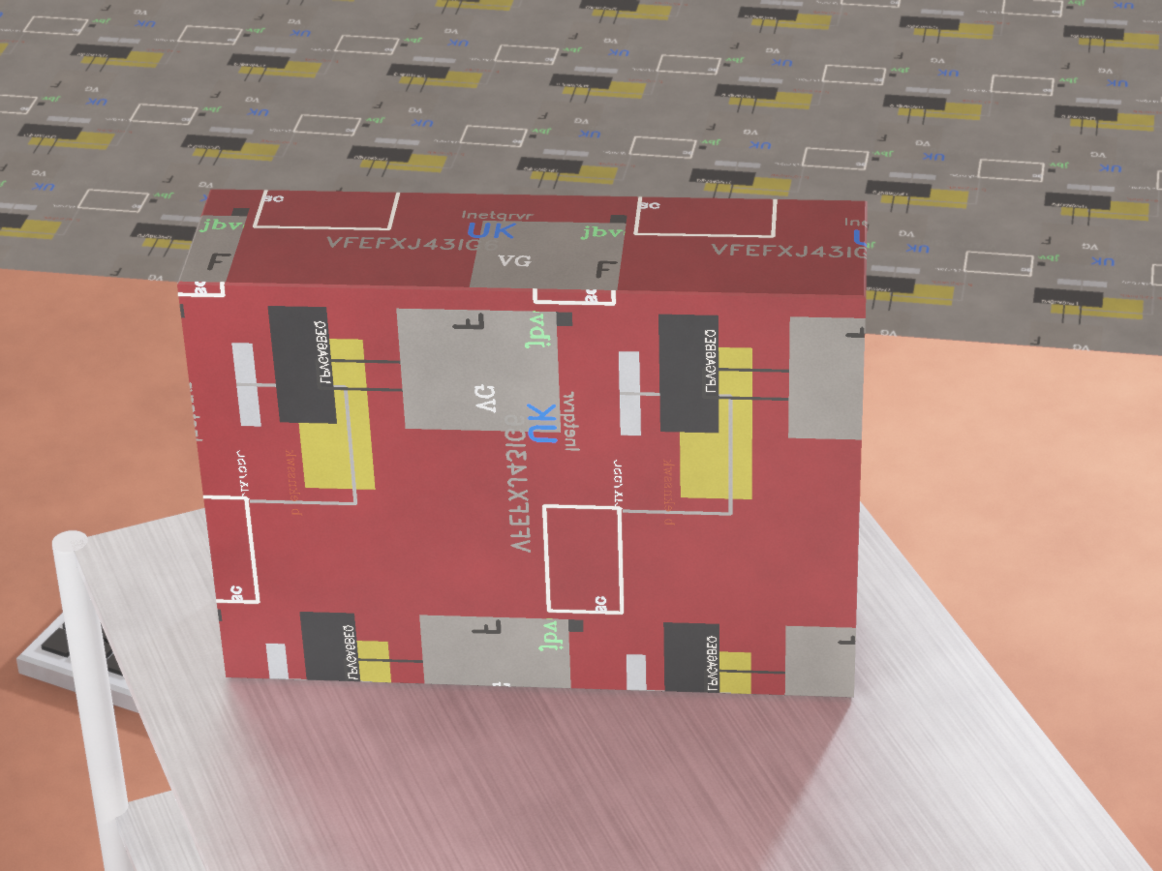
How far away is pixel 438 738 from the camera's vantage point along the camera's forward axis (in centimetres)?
110.9

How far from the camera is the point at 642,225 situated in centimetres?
106.0

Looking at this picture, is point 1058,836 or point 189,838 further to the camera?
point 189,838

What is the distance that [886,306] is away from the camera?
3.28 meters

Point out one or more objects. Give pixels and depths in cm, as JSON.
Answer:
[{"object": "box", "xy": [531, 437], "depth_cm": 106.4}]

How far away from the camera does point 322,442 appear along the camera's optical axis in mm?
1073

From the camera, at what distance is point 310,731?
3.655ft

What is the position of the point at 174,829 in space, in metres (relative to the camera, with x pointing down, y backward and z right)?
(0.164, -1.280, -0.169)

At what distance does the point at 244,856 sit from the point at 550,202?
250 millimetres

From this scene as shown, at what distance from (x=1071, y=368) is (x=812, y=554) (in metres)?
0.75

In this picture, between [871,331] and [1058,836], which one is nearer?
[1058,836]

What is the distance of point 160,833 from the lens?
4.193 ft

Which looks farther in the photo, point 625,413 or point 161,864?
point 161,864

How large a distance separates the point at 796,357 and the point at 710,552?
8.9 centimetres

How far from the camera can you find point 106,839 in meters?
1.29

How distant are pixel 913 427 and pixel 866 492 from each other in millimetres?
69

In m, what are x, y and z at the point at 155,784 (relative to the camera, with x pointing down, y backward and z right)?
(0.173, -1.524, -0.211)

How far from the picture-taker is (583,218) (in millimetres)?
1065
